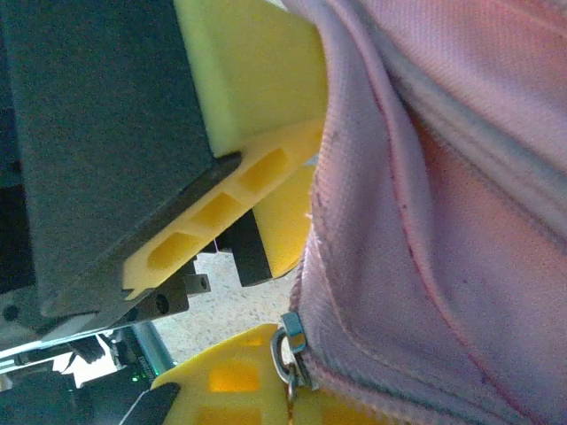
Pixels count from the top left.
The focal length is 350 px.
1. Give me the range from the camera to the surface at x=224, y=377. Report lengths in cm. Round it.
7 cm
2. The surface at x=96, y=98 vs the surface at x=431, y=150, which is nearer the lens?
the surface at x=96, y=98
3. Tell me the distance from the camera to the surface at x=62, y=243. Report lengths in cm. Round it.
5 cm
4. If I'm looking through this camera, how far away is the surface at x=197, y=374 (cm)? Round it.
7 cm
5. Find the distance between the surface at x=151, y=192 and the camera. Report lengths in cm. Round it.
5 cm
